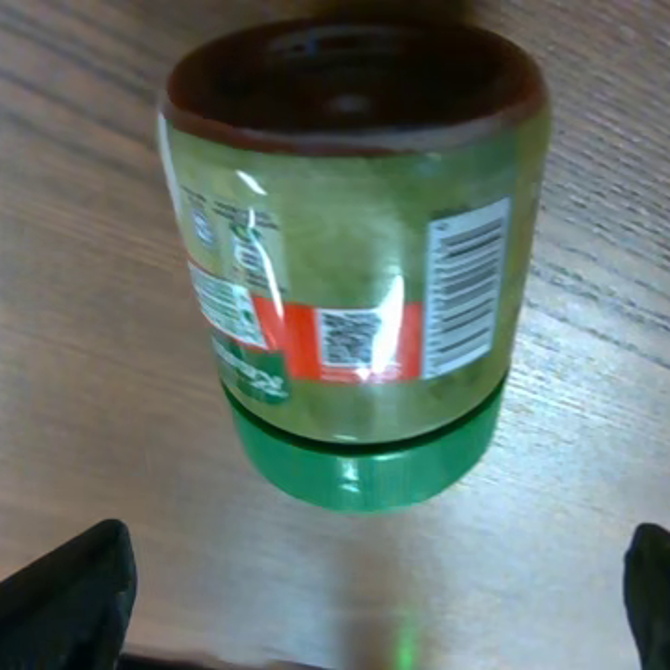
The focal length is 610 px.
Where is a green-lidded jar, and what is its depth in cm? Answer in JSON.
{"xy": [354, 131], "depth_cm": 7.9}
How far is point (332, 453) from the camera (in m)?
0.11
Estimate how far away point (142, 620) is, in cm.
31.9
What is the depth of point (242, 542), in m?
0.26
